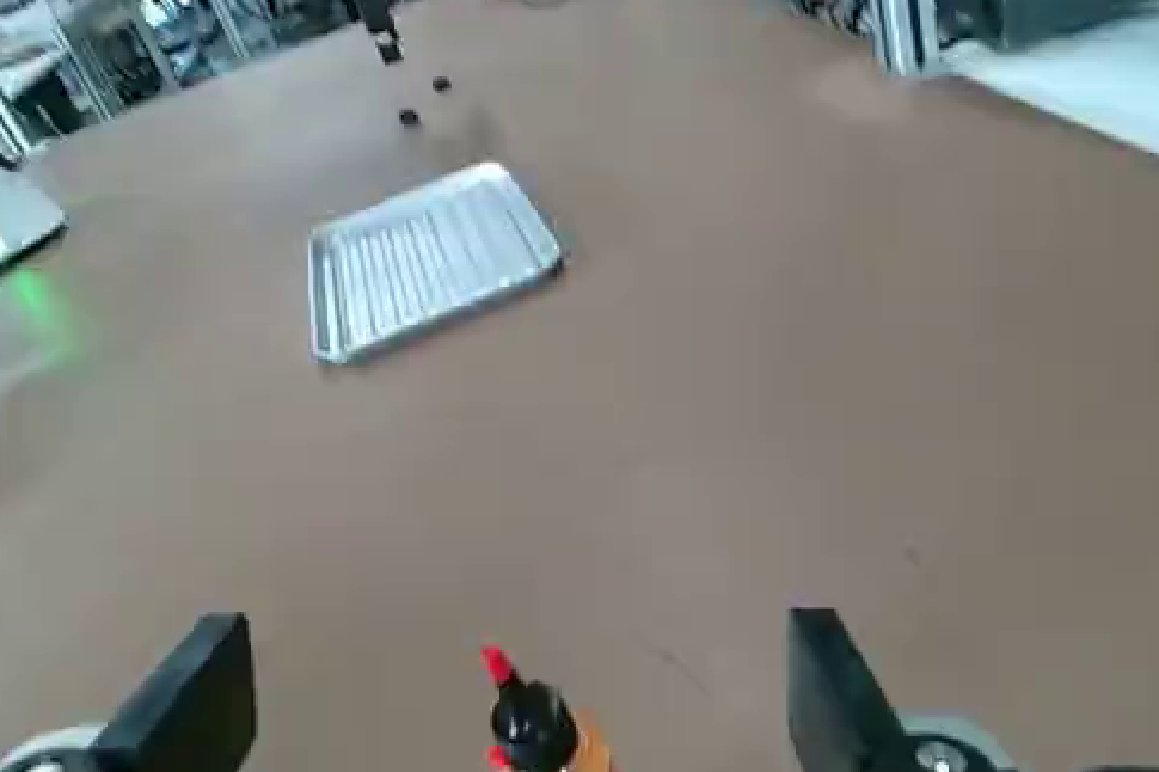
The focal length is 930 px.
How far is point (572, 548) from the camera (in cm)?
45.6
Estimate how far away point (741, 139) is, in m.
0.807
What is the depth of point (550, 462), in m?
0.516
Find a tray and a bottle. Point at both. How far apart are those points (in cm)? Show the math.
Tray: at (457, 244), depth ≈ 78.2 cm
Bottle: at (553, 763), depth ≈ 26.3 cm
Offset across the image ≈ 19.8 cm
Depth offset = 78.2 − 26.3 = 51.9 cm
Total distance = √(offset across the image² + depth offset²) = √(19.8² + 51.9²) = 55.5 cm
